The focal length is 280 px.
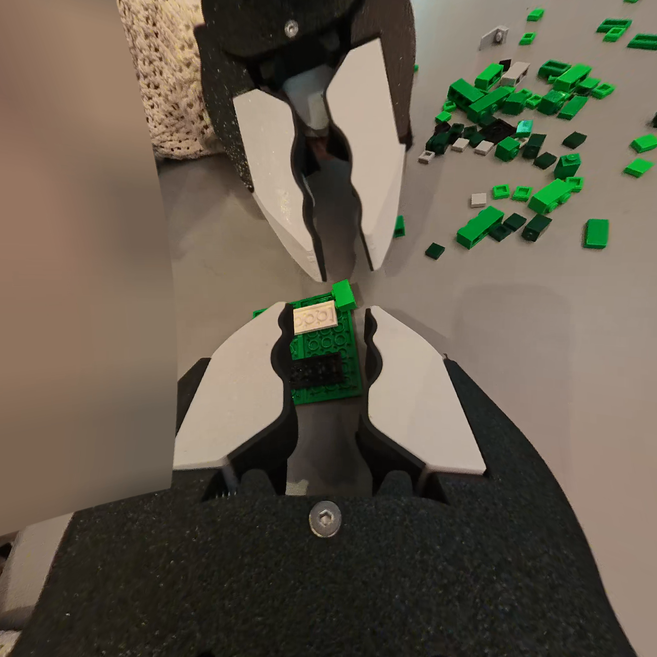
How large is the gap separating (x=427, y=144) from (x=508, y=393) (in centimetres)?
16.8

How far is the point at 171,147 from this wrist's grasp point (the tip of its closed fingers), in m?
0.267

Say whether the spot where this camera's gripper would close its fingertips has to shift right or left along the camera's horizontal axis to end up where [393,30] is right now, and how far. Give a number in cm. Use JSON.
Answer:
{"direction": "right", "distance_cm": 2.6}

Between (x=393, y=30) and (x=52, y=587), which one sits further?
(x=393, y=30)

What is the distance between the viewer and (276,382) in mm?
83

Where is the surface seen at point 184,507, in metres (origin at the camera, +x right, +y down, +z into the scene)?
(-0.028, 0.035, 0.054)

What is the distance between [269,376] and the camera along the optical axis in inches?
3.34

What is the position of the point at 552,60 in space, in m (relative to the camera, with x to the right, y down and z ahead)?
(0.149, -0.178, 0.183)

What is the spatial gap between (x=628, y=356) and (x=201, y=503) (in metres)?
0.167

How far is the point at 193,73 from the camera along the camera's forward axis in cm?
22.0

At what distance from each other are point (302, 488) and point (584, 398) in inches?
5.23

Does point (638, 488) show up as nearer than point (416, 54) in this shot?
Yes

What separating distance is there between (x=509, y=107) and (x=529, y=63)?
37 mm

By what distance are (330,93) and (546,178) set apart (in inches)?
5.20

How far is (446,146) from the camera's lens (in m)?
0.189

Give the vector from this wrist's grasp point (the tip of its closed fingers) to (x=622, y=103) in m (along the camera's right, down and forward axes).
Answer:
(0.173, -0.123, 0.019)

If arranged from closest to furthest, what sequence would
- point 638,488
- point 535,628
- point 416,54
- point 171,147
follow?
point 535,628, point 638,488, point 416,54, point 171,147

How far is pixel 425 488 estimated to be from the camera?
6.4cm

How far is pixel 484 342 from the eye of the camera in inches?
5.39

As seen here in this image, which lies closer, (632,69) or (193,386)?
(193,386)

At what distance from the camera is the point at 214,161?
27.7 cm

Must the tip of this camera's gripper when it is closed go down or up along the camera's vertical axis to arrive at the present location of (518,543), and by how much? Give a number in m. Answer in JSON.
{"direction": "down", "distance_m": 0.049}

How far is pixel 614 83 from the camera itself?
6.65 inches

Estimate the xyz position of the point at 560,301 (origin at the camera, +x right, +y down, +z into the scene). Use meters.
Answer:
(0.112, -0.013, 0.133)

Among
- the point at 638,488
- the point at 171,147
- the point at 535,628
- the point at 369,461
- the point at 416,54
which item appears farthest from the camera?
the point at 171,147

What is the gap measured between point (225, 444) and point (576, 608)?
69mm

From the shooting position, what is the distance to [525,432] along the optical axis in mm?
118
